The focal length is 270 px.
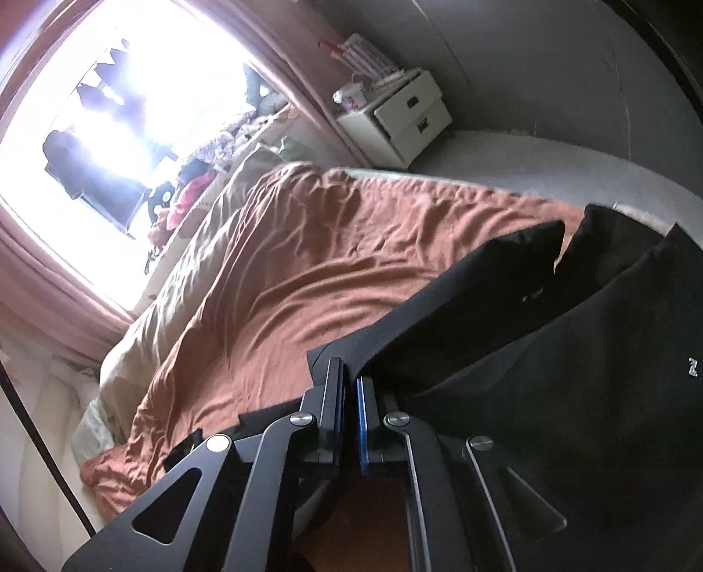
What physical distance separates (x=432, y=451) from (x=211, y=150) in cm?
170.4

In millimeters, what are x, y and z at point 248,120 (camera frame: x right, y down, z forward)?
(-594, -1048, 1349)

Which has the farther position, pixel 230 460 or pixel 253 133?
pixel 253 133

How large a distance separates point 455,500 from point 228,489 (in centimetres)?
5.2

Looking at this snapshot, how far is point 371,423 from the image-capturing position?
0.245 feet

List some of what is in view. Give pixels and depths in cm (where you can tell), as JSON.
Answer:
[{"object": "beige duvet", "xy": [176, 273]}, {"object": "black jacket", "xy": [549, 352]}, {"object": "bright window", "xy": [132, 88]}, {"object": "white bedside cabinet", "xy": [396, 119], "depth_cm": 107.1}, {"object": "sheet", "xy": [308, 264]}]

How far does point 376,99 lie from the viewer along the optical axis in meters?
1.017

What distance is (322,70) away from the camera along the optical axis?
1071mm

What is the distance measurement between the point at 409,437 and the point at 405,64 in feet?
5.365

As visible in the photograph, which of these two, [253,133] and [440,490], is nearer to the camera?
[440,490]

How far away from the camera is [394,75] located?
102.9 centimetres

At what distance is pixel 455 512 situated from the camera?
40 mm

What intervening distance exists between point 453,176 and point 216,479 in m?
1.314

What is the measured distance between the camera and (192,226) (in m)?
1.300

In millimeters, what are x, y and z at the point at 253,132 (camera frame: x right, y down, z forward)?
(-542, -948, 1347)

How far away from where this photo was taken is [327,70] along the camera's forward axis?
3.546 feet

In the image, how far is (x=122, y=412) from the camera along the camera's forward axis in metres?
0.819
